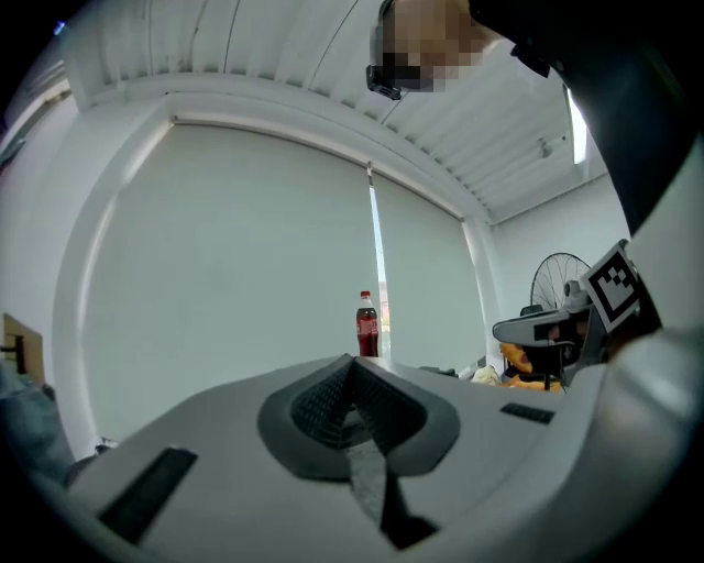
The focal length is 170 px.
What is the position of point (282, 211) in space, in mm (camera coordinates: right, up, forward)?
(-403, 392, 865)

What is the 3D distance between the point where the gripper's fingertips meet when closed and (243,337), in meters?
0.76

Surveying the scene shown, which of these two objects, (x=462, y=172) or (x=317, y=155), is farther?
(x=462, y=172)

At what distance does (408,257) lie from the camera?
50.83 inches

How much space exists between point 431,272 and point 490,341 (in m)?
1.40

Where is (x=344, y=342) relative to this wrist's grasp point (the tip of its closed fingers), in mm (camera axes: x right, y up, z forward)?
(-51, -289, 764)

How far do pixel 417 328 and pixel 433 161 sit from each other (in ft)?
6.00

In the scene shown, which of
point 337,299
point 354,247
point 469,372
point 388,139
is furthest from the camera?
point 469,372

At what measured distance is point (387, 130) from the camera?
3.962ft

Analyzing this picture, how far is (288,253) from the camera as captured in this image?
83.6 cm

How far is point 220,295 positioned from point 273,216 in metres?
0.50

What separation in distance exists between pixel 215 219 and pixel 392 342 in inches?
48.98

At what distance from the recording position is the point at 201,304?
1.915ft

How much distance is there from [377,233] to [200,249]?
1.09 meters

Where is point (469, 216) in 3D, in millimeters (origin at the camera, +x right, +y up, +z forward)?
(1770, 978, 2131)

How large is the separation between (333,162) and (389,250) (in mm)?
841

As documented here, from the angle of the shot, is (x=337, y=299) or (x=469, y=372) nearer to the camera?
(x=337, y=299)

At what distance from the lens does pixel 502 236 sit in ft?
8.05

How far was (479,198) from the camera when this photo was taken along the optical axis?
7.308 feet

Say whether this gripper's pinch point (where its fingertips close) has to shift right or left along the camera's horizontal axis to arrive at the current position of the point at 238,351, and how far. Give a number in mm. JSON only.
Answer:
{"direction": "left", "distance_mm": 517}

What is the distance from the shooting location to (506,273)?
2355 mm

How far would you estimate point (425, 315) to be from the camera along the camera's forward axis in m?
1.24

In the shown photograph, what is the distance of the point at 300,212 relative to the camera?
922mm

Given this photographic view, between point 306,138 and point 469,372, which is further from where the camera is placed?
point 469,372

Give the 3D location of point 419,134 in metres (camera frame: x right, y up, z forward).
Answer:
(0.679, 1.483, 1.297)

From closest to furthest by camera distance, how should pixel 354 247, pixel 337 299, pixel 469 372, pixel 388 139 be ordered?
1. pixel 337 299
2. pixel 354 247
3. pixel 388 139
4. pixel 469 372

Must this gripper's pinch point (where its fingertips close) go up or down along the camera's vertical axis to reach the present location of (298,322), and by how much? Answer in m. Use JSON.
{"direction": "down", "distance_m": 0.157}
